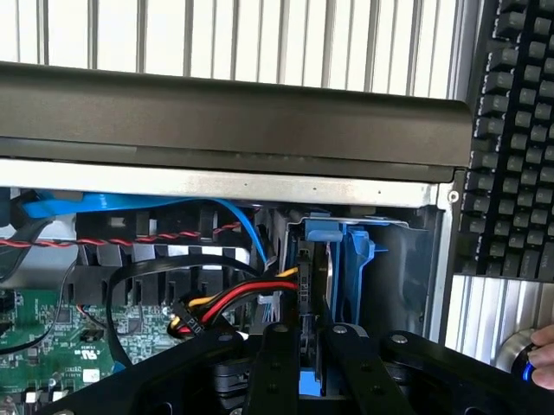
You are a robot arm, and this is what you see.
Q: distance from camera to the disk at (322, 281)?
(A) 6 in (B) 4 in
A: (A) 6 in
Q: Let me know the depth of the point at (361, 224).
(A) 8 in (B) 5 in (C) 3 in
A: (A) 8 in
Q: For my depth test, please say which of the point at (179, 41) and the point at (237, 357) is the farther object.
(A) the point at (237, 357) (B) the point at (179, 41)
A: (B) the point at (179, 41)
Q: What's the distance from my viewpoint to the point at (28, 277)?
(A) 11 in (B) 103 in (C) 24 in (D) 49 in
A: (A) 11 in
Q: In this picture, how far from the camera is the point at (401, 358)?
(A) 4 in (B) 2 in
A: (A) 4 in
Q: At what distance from the camera does the point at (491, 303) appear?
(A) 2 in (B) 14 in (C) 7 in (D) 4 in
A: (B) 14 in
